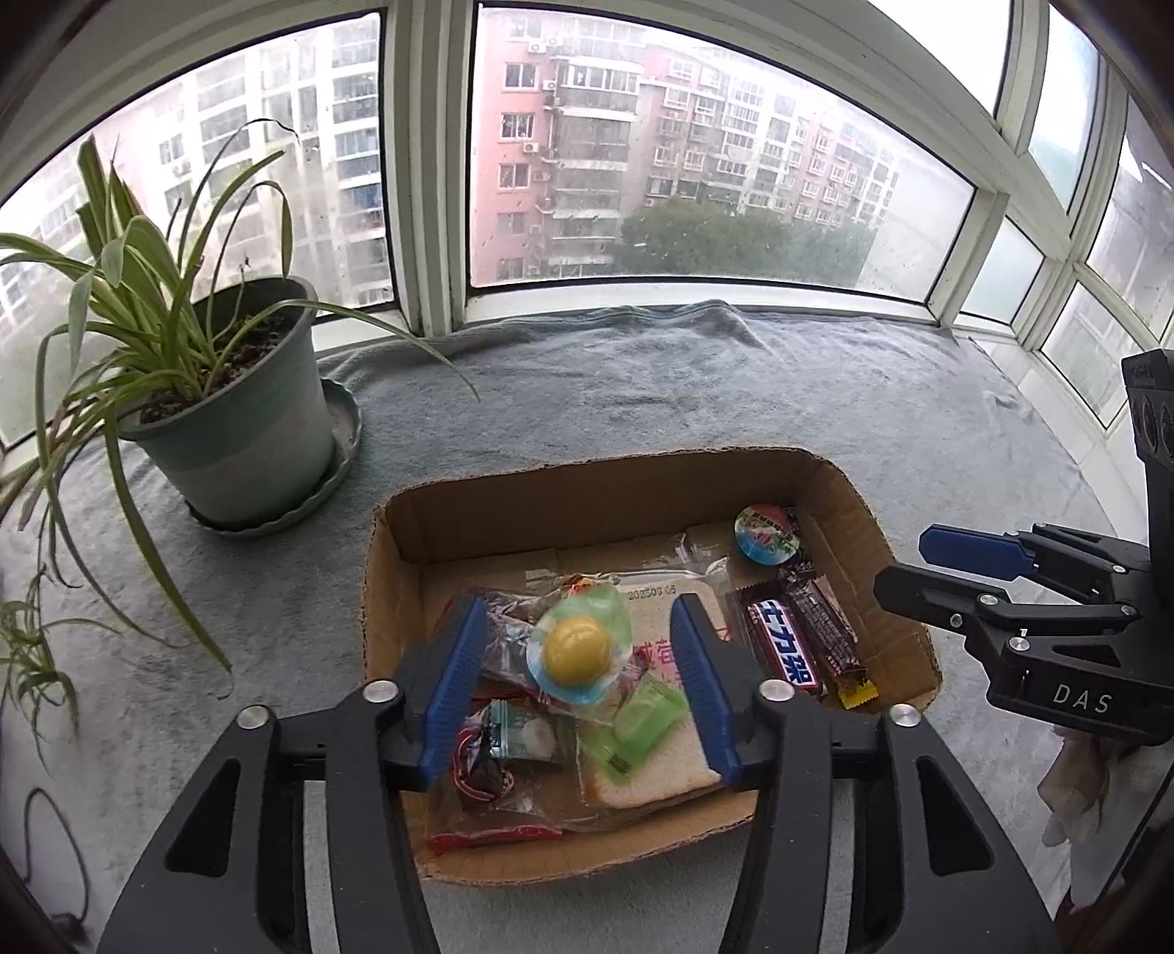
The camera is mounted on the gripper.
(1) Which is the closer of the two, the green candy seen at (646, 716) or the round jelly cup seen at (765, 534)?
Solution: The green candy
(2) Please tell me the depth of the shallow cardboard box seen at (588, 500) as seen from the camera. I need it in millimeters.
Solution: 236mm
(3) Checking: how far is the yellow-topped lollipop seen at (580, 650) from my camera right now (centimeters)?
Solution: 16.3cm
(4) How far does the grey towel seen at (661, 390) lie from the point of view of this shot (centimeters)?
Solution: 36.9cm
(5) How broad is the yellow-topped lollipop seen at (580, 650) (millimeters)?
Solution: 27mm
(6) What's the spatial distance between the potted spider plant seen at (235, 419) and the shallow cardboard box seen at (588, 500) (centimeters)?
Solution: 19.1cm
